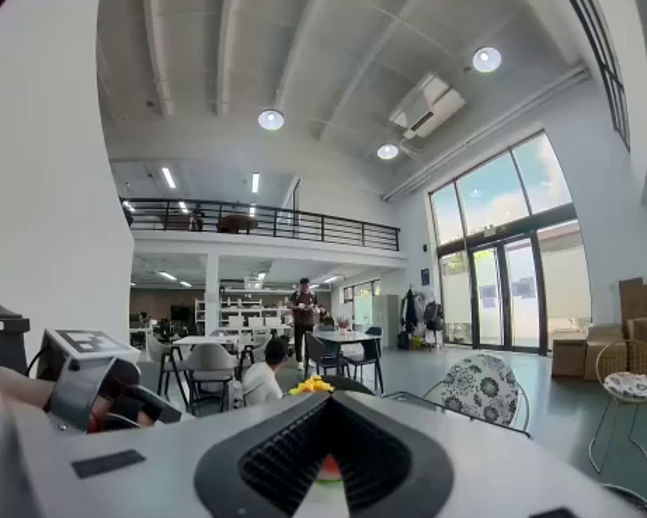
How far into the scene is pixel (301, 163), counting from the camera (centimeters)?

approx. 508.8cm

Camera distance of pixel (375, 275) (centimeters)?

approx. 618.5cm

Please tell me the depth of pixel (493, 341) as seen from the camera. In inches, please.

approx. 132.0in

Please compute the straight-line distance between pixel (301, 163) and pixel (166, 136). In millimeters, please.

approx. 3234mm

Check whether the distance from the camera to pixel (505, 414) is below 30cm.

no

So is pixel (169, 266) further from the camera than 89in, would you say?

yes

